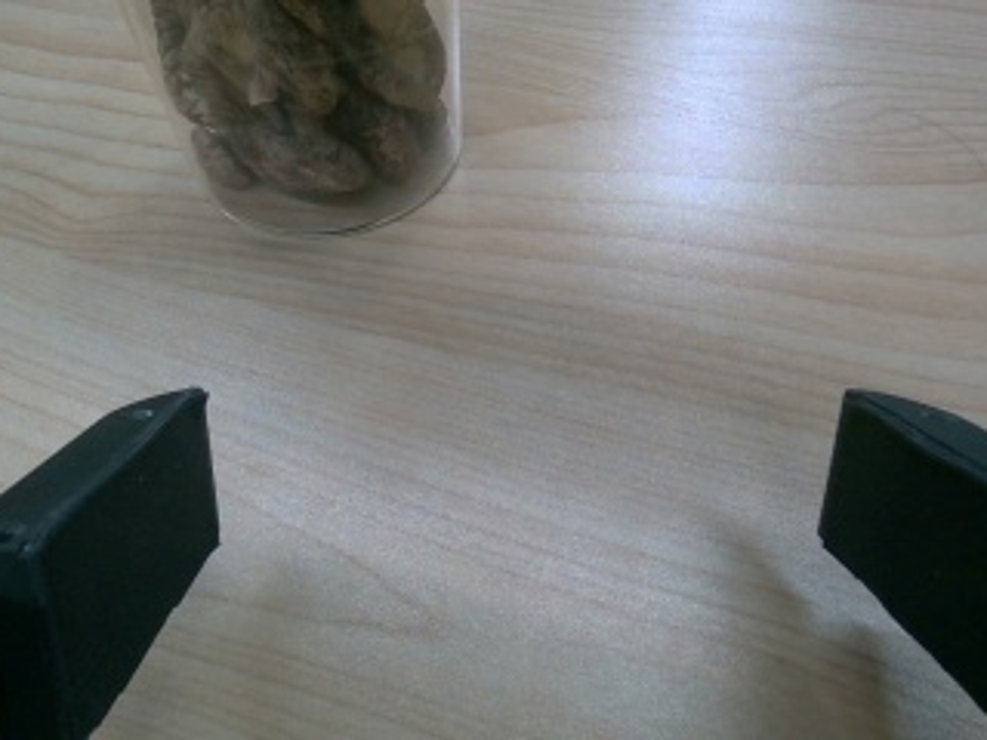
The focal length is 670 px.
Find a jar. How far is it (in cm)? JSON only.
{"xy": [309, 84], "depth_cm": 12.0}
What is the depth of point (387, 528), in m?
0.111
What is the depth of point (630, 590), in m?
0.105
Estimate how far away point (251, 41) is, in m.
0.112
